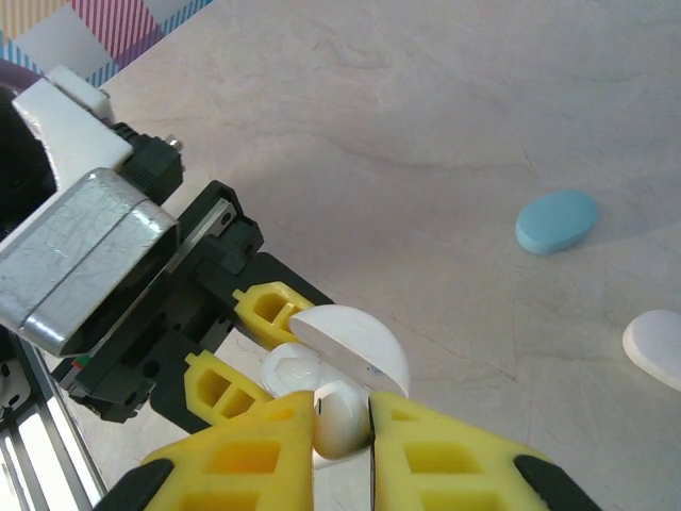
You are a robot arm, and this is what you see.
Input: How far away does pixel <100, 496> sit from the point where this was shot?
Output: Maybe 323 mm.
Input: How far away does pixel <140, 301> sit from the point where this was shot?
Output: Maybe 152 mm.
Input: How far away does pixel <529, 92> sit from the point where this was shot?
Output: Maybe 410 mm.
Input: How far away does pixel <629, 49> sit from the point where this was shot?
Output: Maybe 406 mm.
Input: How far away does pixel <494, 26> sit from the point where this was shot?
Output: Maybe 462 mm.
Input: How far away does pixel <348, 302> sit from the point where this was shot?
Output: Maybe 351 mm.
